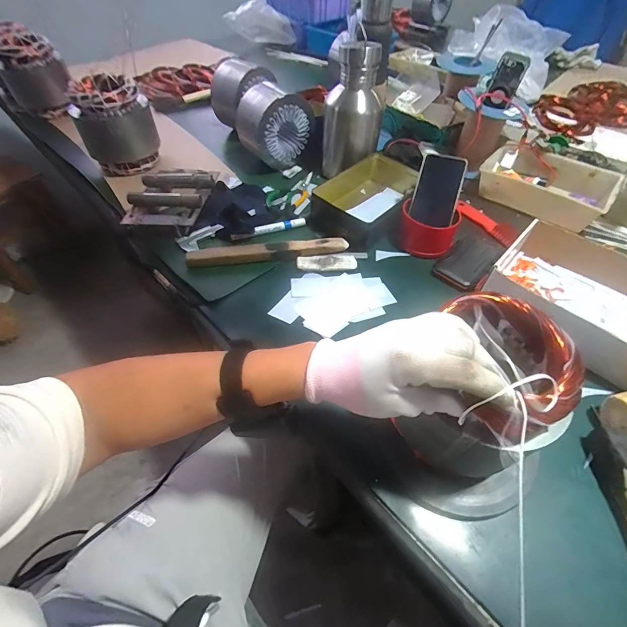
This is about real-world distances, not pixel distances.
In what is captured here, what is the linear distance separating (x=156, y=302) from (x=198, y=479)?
4.692 feet

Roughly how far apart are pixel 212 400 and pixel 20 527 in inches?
6.29

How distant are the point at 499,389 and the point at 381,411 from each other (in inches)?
3.60

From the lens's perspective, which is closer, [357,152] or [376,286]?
[376,286]

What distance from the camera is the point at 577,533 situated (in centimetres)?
37.5

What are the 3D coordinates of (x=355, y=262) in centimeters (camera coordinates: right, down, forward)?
(7.3, -8.9, 61.9)

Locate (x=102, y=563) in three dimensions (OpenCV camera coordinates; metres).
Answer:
(-0.255, 0.301, 0.422)

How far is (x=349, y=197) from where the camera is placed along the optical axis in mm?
769

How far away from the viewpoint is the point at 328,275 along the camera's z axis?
0.603 meters

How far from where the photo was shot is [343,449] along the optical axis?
40.4 centimetres

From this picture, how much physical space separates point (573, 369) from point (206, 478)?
0.493m

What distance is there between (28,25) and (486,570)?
5.030 ft

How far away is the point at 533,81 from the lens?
1068 millimetres

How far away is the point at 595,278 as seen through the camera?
586 millimetres

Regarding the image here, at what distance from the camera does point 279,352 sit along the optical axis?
338mm

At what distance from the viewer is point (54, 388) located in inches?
12.11

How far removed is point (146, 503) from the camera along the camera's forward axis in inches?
19.29

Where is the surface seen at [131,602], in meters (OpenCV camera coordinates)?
(-0.211, 0.336, 0.406)

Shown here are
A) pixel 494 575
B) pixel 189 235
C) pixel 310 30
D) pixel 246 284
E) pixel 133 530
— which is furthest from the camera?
pixel 310 30

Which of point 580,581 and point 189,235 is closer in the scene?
point 580,581

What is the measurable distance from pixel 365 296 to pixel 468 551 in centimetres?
36.4

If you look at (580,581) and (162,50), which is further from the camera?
(162,50)

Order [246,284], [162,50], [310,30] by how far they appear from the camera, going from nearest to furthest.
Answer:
[246,284] → [162,50] → [310,30]
